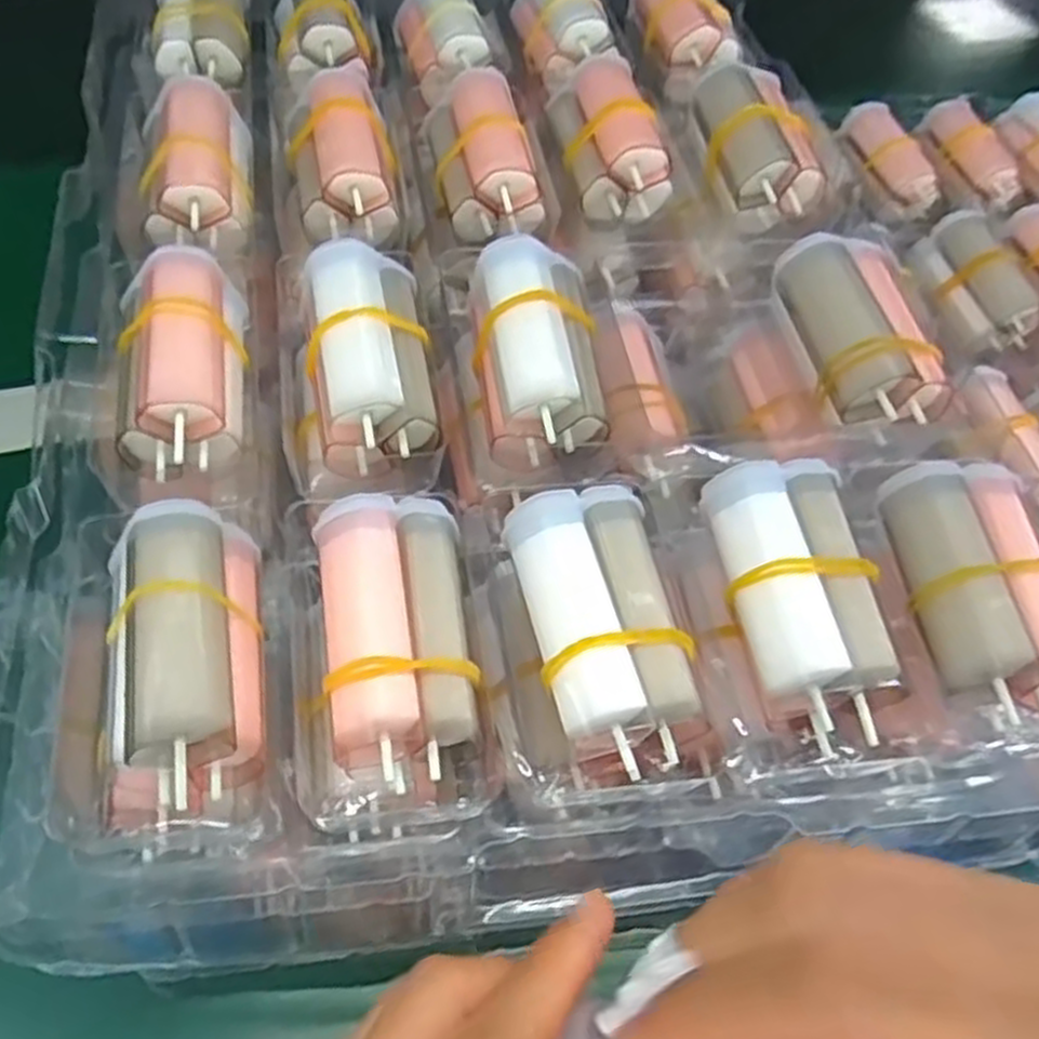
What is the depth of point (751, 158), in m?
0.30
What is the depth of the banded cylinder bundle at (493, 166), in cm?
30.7
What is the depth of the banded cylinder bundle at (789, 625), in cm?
21.3
